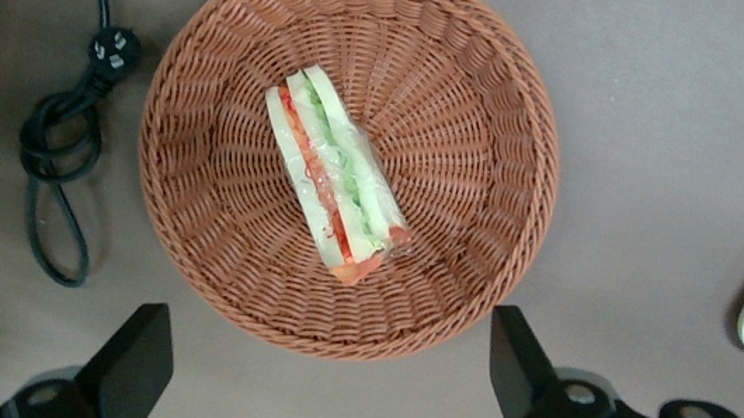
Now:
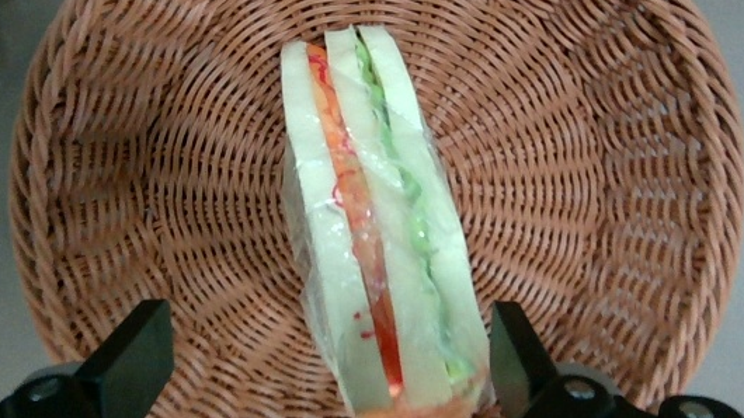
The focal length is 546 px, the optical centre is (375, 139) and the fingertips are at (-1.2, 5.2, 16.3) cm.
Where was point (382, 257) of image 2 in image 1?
[332, 198]
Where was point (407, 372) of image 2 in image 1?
[353, 249]
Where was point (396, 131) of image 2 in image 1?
[333, 129]
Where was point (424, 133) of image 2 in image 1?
[349, 126]
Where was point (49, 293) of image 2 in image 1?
[171, 230]
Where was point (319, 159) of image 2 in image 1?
[295, 155]
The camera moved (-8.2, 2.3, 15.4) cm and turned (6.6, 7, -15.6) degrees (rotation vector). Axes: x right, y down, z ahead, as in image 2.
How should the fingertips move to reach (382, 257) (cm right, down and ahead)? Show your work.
In image 1: (332, 198)
Lens distortion: small
With the camera's turn undone = (332, 198) rotated by (-6.6, -7, 15.6) degrees = (240, 240)
Shift in x = 240 − 382 = -142 px
Pixels from centre = 240 − 375 = -135 px
Depth = (focal length × move right − pixels from centre × move ahead) ÷ shift = (546 × (-8.2) − (-135) × 15.4) ÷ (-142) = (-4477.2 − (-2079)) ÷ (-142) = -2398.2 ÷ (-142) = 16.9 cm
Right of the camera = (x − centre x) × depth ÷ focal length = (382 − 375) × 16.9 ÷ 546 = 0.2 cm
Down from the camera = (y − centre y) × depth ÷ focal length = (257 − 139) × 16.9 ÷ 546 = 3.7 cm
Offset = (right, down, depth) − fingertips = (0.2, 3.7, 16.9) − (-1.2, 5.2, 16.3) = (1.4, -1.5, 0.6) cm
Between the fingers? maybe
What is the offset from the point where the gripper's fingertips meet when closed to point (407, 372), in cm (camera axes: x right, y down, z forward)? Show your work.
In image 1: (353, 249)
Lens distortion: small
With the camera's turn undone = (353, 249) rotated by (-6.6, -7, 15.6) degrees = (245, 298)
Shift in x = 245 − 407 = -162 px
Pixels from centre = 245 − 375 = -130 px
Depth = (focal length × move right − pixels from centre × move ahead) ÷ shift = (546 × (-8.2) − (-130) × 15.4) ÷ (-162) = (-4477.2 − (-2002)) ÷ (-162) = -2475.2 ÷ (-162) = 15.3 cm
Right of the camera = (x − centre x) × depth ÷ focal length = (407 − 375) × 15.3 ÷ 546 = 0.9 cm
Down from the camera = (y − centre y) × depth ÷ focal length = (372 − 139) × 15.3 ÷ 546 = 6.5 cm
Offset = (right, down, depth) − fingertips = (0.9, 6.5, 15.3) − (-1.2, 5.2, 16.3) = (2.1, 1.3, -1.0) cm
Between the fingers? maybe
